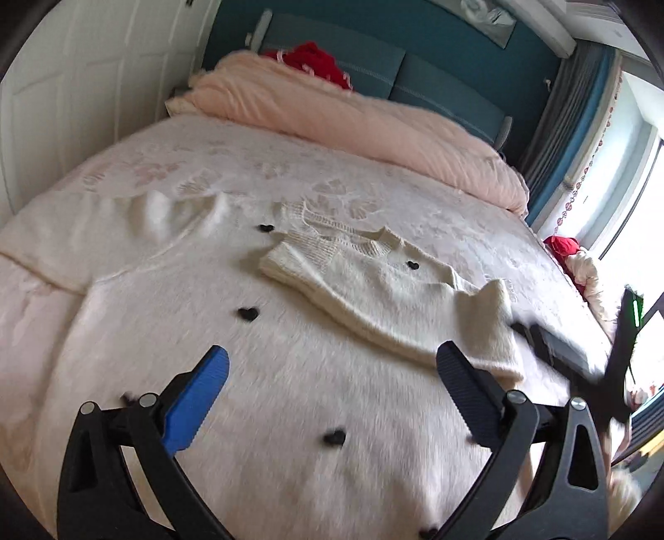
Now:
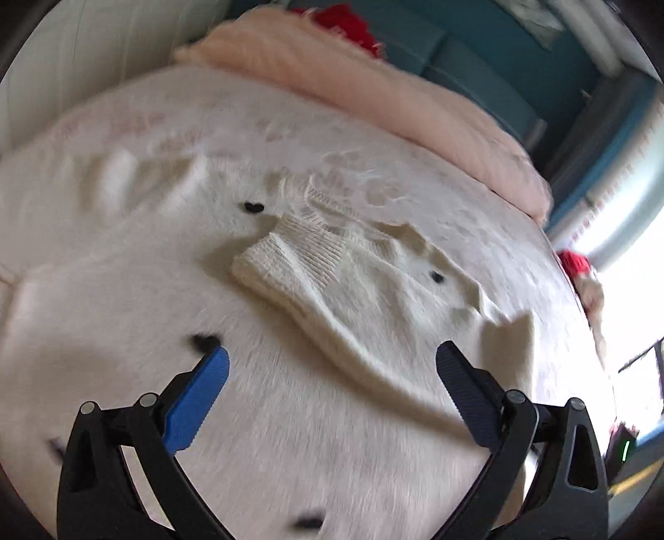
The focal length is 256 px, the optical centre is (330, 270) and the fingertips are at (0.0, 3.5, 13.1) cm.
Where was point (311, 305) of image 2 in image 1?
[317, 284]
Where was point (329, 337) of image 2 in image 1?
[331, 302]
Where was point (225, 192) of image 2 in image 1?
[244, 219]
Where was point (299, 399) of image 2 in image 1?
[316, 346]
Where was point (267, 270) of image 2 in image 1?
[284, 264]
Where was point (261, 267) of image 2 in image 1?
[280, 262]
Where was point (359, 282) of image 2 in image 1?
[349, 270]
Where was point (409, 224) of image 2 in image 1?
[386, 229]
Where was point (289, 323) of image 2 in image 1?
[303, 297]
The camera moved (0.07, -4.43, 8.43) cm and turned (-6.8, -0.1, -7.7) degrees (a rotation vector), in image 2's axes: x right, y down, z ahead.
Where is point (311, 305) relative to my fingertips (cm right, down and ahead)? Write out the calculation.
In image 1: (317, 284)
Lens distortion: small
With the camera's turn undone = (317, 284) rotated by (6.8, 0.1, 7.7) degrees = (318, 252)
Shift in y = 252 - 305 = -53 px
Pixels from centre = 252 - 270 = -18 px
Depth = (focal length · move down - pixels from centre · move ahead) / shift = (256 · (-4.43) - (-18) · 8.43) / (-53) = (-1134.08 - (-151.74)) / (-53) = -982.34 / (-53) = 18.5 cm
Right of the camera = (x - centre x) · depth / focal length = (311 - 330) · 18.5 / 256 = -1.4 cm
Down from the camera = (y - centre y) · depth / focal length = (305 - 270) · 18.5 / 256 = 2.5 cm
From the fingertips = (right, down, depth) - fingertips = (-1.4, 2.5, 18.5) - (0.0, 3.5, 13.1) = (-1.4, -1.0, 5.4) cm
Between the fingers? no
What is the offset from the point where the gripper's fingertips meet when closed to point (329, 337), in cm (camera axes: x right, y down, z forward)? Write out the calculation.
In image 1: (331, 302)
Lens distortion: small
With the camera's turn undone = (331, 302) rotated by (6.8, 0.1, 7.7) degrees = (329, 271)
Shift in y = 271 - 337 = -66 px
Pixels from centre = 271 - 270 = 1 px
Depth = (focal length · move down - pixels from centre · move ahead) / shift = (256 · (-4.43) - 1 · 8.43) / (-66) = (-1134.08 - 8.43) / (-66) = -1142.51 / (-66) = 17.3 cm
Right of the camera = (x - centre x) · depth / focal length = (329 - 330) · 17.3 / 256 = -0.1 cm
Down from the camera = (y - centre y) · depth / focal length = (337 - 270) · 17.3 / 256 = 4.5 cm
From the fingertips = (right, down, depth) - fingertips = (-0.1, 4.5, 17.3) - (0.0, 3.5, 13.1) = (-0.1, 1.0, 4.2) cm
Between the fingers? no
